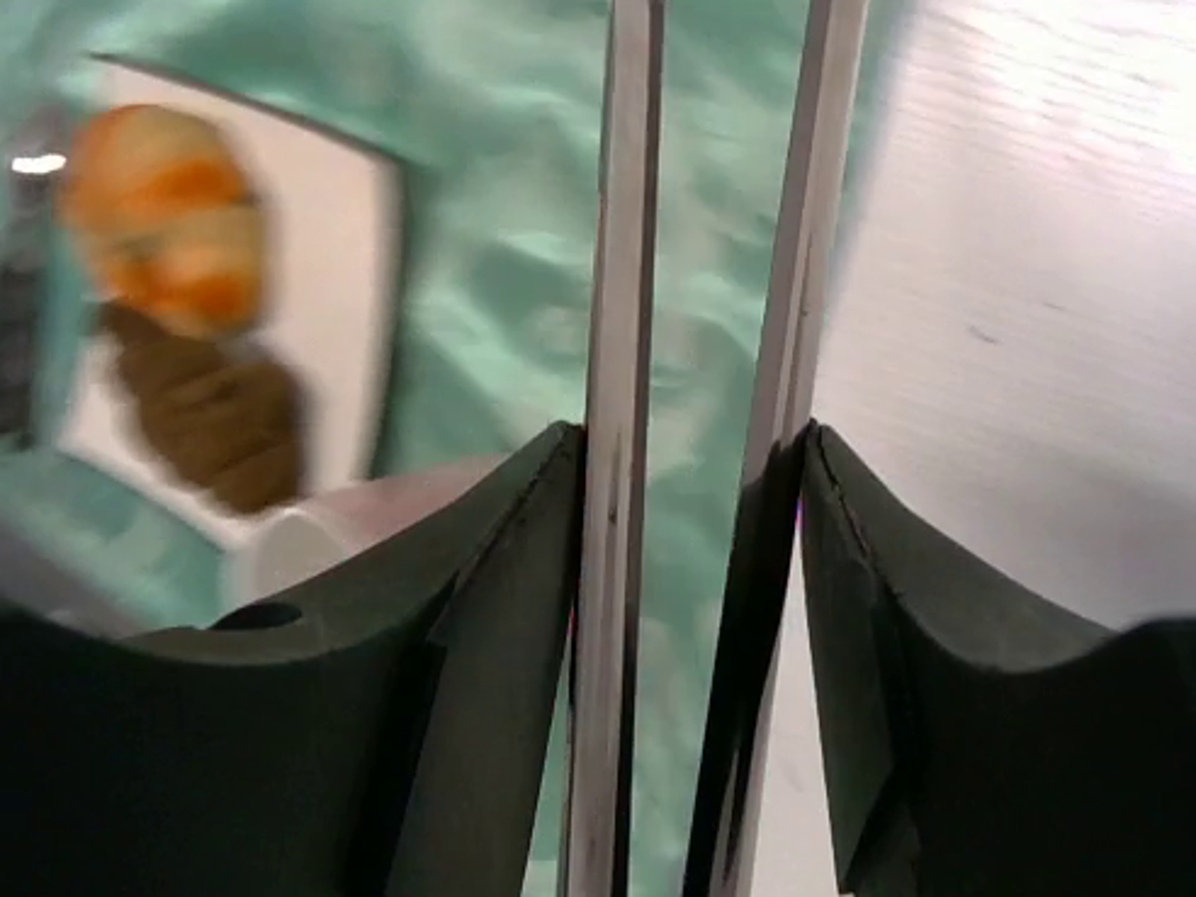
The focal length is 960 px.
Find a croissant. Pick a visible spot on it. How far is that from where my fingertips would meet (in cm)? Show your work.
Where the fingertips would meet: pixel (691, 446), depth ≈ 14.9 cm
Croissant: pixel (161, 210), depth ≈ 40.0 cm
Forward = object depth - fingertip depth = 40.0 - 14.9 = 25.1 cm
Right of the fingertips ≈ -23.6 cm
Down from the fingertips ≈ -7.2 cm
Distance = sqrt(forward^2 + right^2 + down^2) = sqrt(25.1^2 + (-23.6)^2 + (-7.2)^2) = 35.2 cm
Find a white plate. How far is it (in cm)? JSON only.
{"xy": [329, 193], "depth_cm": 39.5}
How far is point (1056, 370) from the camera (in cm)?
27.8
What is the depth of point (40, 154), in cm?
52.2
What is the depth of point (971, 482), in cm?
29.4
